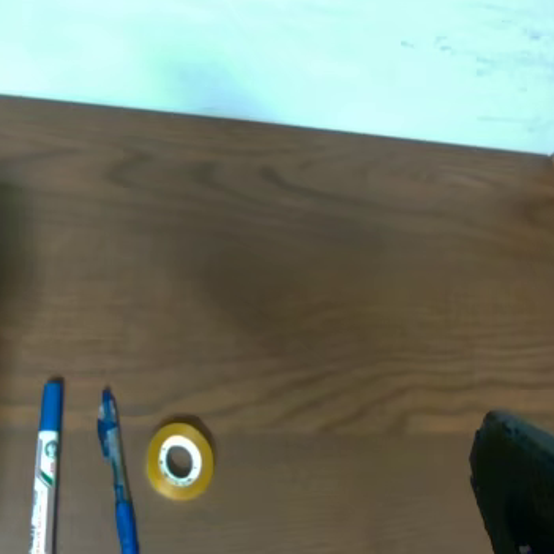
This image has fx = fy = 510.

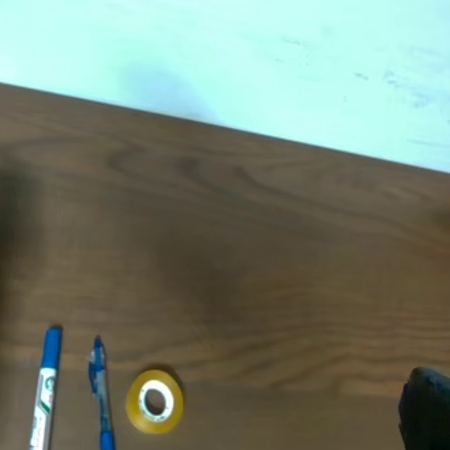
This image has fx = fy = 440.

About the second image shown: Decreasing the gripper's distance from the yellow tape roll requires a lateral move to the left.
